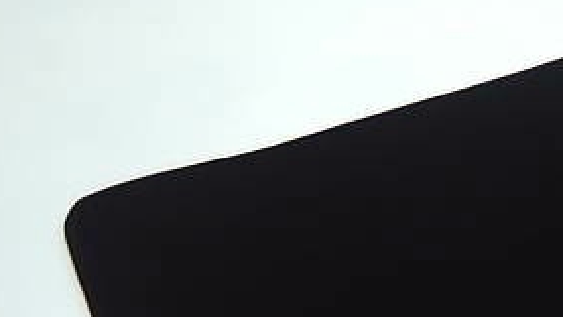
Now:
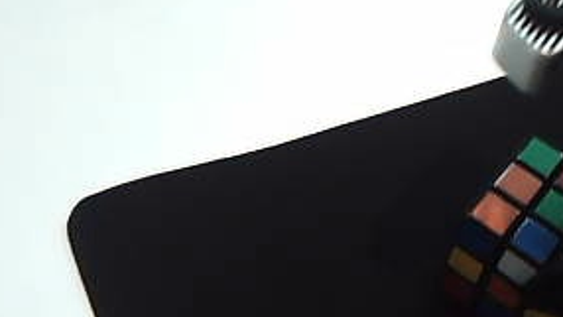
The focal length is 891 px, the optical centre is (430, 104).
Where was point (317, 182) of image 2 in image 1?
[316, 182]
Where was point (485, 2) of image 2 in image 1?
[484, 3]
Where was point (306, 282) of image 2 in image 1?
[304, 283]
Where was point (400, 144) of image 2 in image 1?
[399, 145]
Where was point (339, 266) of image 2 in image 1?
[338, 267]
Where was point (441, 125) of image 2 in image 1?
[441, 125]
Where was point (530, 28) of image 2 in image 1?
moved
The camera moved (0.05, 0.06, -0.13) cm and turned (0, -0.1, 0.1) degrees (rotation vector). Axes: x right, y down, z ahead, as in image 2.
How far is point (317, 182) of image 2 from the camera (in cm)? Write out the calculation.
Match in image 1: (316, 182)
Lens distortion: small
With the camera's turn undone = (316, 182) rotated by (0, 0.1, -0.1) degrees = (318, 182)
Disparity in x = 318 - 317 = 1 px, too small to triangulate
Estimated depth ≈ 44.4 cm
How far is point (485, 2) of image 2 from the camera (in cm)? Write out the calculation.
Match in image 1: (484, 3)
Lens distortion: small
With the camera's turn undone = (484, 3) rotated by (0, 0.1, -0.1) degrees = (485, 3)
Disparity in y = 3 - 2 = 1 px, too small to triangulate
Estimated depth ≈ 55.7 cm
